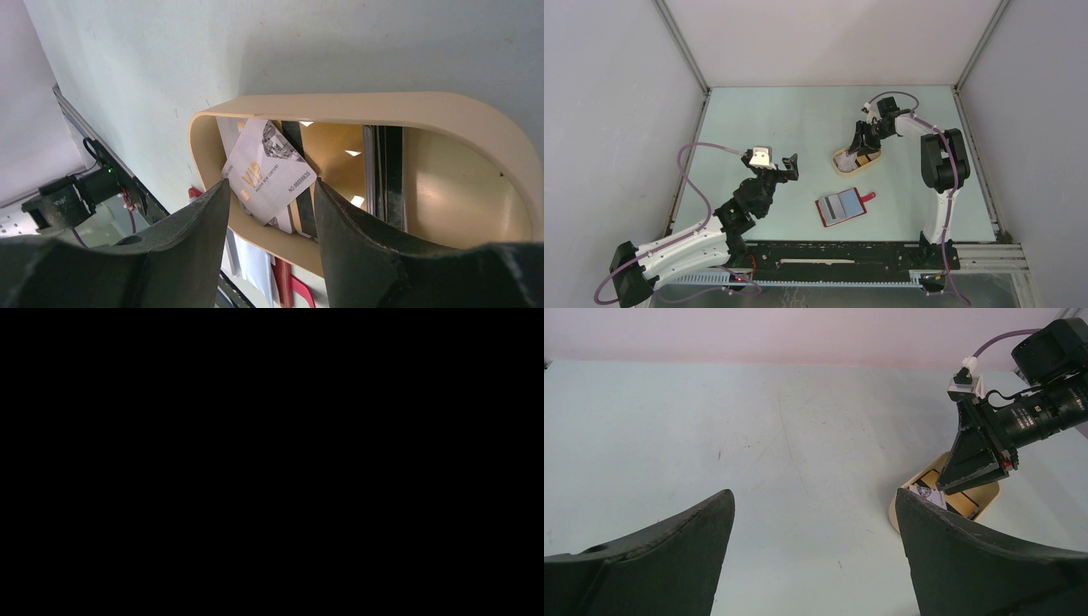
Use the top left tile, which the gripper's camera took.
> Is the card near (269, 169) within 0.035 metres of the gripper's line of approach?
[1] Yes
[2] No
1
